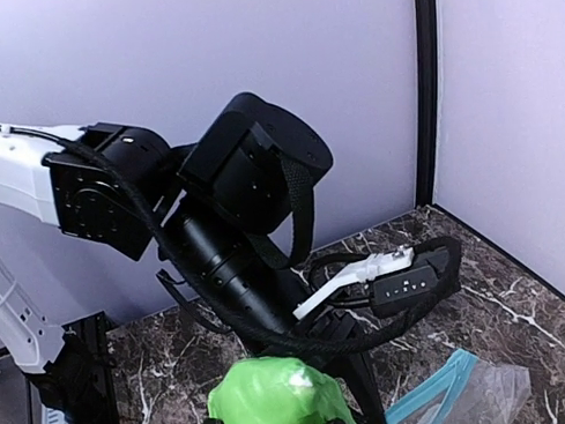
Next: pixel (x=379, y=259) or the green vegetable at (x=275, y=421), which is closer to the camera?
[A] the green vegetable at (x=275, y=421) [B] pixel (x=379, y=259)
A
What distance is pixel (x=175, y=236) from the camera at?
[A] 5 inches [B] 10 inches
B
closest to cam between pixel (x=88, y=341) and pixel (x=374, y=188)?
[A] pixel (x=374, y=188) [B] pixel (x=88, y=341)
B
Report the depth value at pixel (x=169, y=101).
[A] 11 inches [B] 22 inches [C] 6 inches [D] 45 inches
B
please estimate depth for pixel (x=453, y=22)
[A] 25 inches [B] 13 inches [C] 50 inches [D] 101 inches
A
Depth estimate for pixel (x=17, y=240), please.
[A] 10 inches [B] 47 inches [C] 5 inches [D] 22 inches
D
